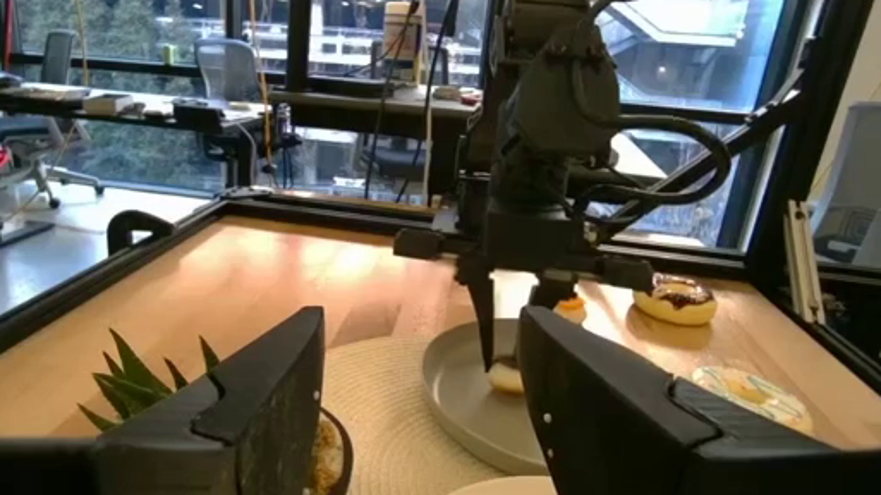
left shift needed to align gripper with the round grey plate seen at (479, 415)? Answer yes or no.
no
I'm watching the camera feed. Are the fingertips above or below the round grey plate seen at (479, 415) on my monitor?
above
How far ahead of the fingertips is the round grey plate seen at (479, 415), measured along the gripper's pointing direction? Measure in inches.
9.0 in
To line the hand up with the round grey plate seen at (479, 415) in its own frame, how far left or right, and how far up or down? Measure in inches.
right 2.5 in, down 7.8 in
